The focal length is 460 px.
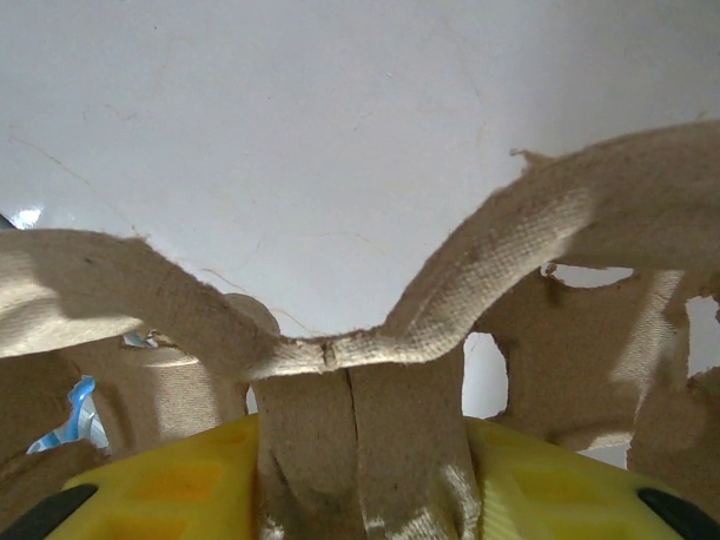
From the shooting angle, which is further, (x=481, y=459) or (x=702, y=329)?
(x=702, y=329)

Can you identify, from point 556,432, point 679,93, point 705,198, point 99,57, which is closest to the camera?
point 705,198

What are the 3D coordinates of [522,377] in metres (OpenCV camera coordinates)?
(0.034, 0.023, 0.097)

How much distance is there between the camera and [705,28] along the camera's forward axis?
0.250m

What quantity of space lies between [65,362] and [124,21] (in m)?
0.268

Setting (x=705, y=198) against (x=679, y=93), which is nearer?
(x=705, y=198)

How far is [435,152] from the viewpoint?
273mm

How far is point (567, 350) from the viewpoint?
9.5 cm

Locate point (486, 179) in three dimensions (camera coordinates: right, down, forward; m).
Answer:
(0.074, -0.053, 0.272)

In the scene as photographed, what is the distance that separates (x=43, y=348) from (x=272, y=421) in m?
0.047

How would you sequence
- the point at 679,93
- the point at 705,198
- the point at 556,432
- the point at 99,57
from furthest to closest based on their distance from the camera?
the point at 99,57
the point at 679,93
the point at 556,432
the point at 705,198

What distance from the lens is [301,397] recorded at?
7.1 cm

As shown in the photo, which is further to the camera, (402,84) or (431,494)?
(402,84)

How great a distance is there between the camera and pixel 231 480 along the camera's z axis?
6.6 cm

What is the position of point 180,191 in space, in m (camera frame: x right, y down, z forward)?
(-0.114, -0.050, 0.293)

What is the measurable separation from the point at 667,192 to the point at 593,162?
11 mm

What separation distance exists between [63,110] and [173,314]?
307mm

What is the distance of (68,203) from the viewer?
0.994 feet

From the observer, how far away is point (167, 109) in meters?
0.289

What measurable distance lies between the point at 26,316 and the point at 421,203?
0.228 metres

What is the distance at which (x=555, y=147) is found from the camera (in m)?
0.265

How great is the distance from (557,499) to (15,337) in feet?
0.299

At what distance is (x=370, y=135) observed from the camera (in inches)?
10.89
